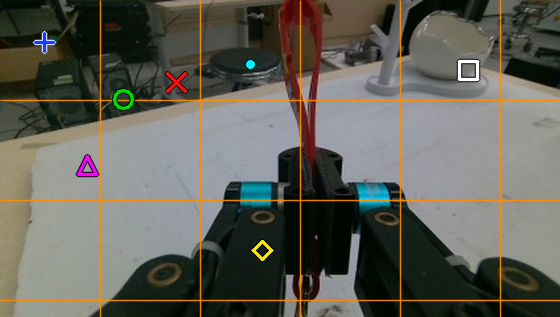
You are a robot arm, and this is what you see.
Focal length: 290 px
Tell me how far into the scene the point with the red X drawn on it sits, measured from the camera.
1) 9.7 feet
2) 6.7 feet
2
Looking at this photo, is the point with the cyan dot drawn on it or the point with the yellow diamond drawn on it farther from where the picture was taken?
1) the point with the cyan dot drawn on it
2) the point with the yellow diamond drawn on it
1
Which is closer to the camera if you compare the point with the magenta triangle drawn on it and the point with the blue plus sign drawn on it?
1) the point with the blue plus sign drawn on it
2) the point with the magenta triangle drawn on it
2
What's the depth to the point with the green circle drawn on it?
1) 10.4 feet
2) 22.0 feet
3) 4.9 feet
3
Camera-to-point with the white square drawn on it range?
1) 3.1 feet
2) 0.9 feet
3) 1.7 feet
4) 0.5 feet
3
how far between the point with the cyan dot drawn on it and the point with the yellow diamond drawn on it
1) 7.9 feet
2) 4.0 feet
2
